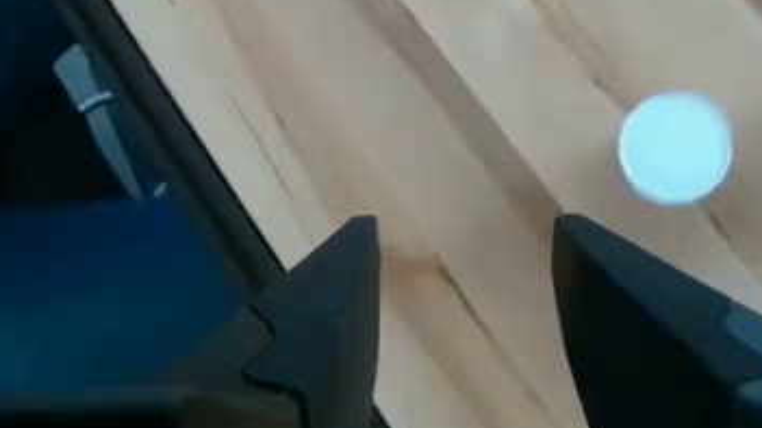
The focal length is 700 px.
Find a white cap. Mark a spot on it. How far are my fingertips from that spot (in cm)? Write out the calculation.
Where the fingertips would meet: at (478, 240), depth ≈ 10.9 cm
White cap: at (674, 133), depth ≈ 17.1 cm
Forward = object depth - fingertip depth = 17.1 - 10.9 = 6.2 cm
Right of the fingertips ≈ 5.4 cm
Down from the fingertips ≈ -1.5 cm
Total distance = sqrt(forward^2 + right^2 + down^2) = sqrt(6.2^2 + 5.4^2 + (-1.5)^2) = 8.4 cm
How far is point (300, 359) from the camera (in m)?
0.06
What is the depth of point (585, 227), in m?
0.10
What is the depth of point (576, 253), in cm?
9.2
